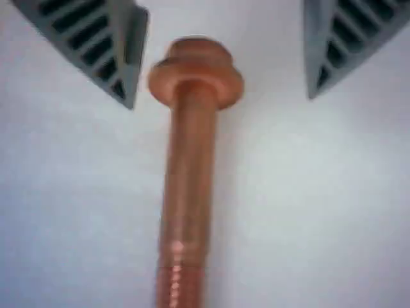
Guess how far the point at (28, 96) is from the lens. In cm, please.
About 17.6 cm from the camera.
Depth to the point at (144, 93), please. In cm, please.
It's about 17.2 cm away.
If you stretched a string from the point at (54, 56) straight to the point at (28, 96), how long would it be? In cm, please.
Close to 3.1 cm.
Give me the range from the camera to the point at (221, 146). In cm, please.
The camera is 18.3 cm from the point at (221, 146).
